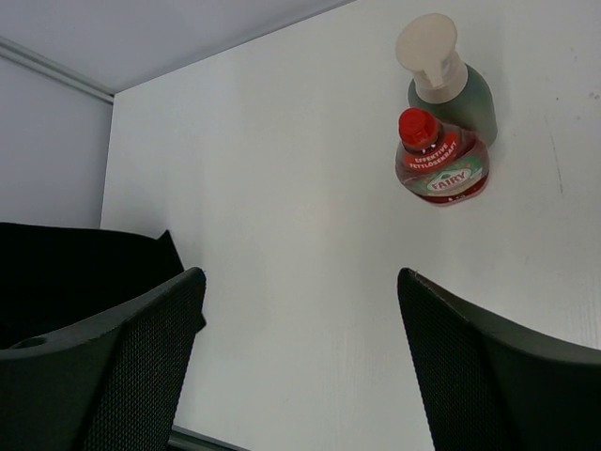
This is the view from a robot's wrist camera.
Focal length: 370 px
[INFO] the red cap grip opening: 1.2 in
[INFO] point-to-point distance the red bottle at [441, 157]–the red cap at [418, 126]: 1.9 in
